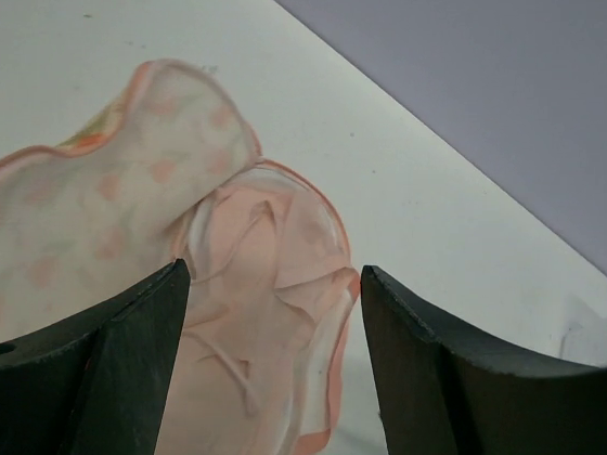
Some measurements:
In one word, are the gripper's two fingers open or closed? Open
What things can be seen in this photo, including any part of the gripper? Pinkish fabric, pale surface, black gripper fingers
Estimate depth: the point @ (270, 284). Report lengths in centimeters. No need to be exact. 38 cm
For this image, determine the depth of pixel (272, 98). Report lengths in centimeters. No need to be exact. 51 cm
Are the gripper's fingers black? Yes, the gripper's fingers are black.
